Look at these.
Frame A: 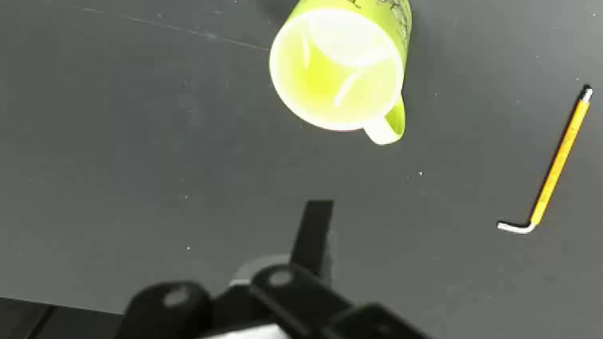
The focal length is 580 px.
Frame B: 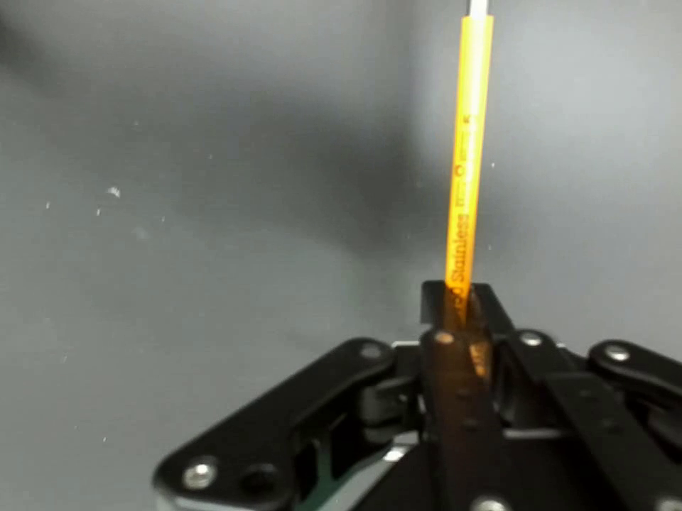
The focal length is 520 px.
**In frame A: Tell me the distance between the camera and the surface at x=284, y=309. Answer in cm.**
The distance between the camera and the surface at x=284, y=309 comes out to 10.8cm.

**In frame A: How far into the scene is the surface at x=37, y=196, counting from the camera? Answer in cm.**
The image puts the surface at x=37, y=196 at a depth of 64.5cm.

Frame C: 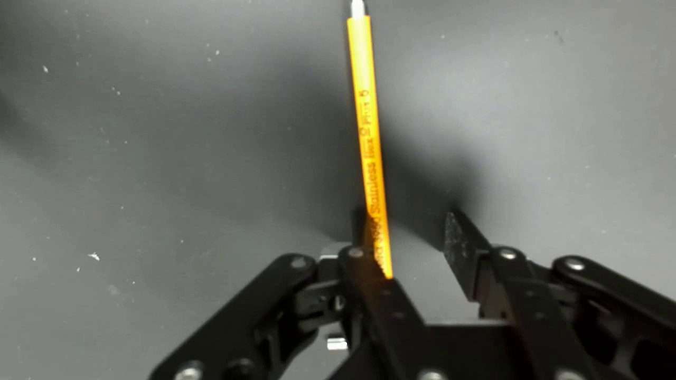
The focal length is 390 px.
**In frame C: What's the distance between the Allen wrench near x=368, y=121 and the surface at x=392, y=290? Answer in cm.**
The segment joining the Allen wrench near x=368, y=121 and the surface at x=392, y=290 has a length of 7.4cm.

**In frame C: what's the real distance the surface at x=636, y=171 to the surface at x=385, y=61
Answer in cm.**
A straight line from the surface at x=636, y=171 to the surface at x=385, y=61 would be 11.7cm long.

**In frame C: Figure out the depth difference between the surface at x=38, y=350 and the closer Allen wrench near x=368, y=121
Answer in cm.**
The distance from the camera to the surface at x=38, y=350 minus the distance to the Allen wrench near x=368, y=121 comes out to 4.8cm.

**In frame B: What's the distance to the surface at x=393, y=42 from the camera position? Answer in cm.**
The distance between the camera and the surface at x=393, y=42 comes out to 18.2cm.

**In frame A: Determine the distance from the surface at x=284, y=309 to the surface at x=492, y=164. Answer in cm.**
As the crow flies, the surface at x=284, y=309 to the surface at x=492, y=164 is 42.7cm.

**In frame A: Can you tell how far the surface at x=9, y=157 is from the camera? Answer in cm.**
From where the picture was taken, the surface at x=9, y=157 is about 62.0cm away.

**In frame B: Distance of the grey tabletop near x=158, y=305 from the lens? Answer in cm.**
The depth of the grey tabletop near x=158, y=305 is 23.3cm.

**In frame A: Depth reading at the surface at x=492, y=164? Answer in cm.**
The surface at x=492, y=164 sits 49.8cm from the camera.

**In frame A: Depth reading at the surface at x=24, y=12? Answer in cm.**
Along the camera's viewing axis, the surface at x=24, y=12 is 51.4cm out.

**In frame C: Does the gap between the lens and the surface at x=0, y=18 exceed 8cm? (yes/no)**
yes

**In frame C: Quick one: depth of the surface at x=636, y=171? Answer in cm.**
The camera sees the surface at x=636, y=171 at a depth of 16.4cm.

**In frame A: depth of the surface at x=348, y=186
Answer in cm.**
The depth at the surface at x=348, y=186 is 54.8cm.

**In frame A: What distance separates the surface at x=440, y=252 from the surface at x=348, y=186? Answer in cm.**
The surface at x=440, y=252 and the surface at x=348, y=186 sit about 11.8cm from each other.

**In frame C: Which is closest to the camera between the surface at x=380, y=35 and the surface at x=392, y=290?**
Comparing the surface at x=380, y=35 with the surface at x=392, y=290, the nearer to the camera is the surface at x=392, y=290.

